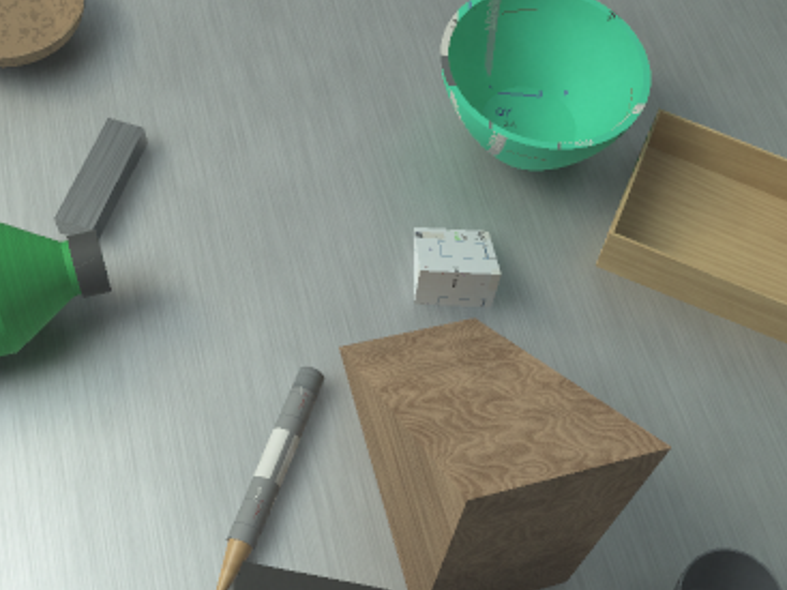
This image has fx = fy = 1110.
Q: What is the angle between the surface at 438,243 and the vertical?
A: 54 deg
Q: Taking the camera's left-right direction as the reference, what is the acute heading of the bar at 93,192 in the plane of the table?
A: 74 deg
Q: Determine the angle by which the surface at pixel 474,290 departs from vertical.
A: 0 deg
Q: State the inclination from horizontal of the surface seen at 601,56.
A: 66 deg
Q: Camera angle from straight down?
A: 30 deg
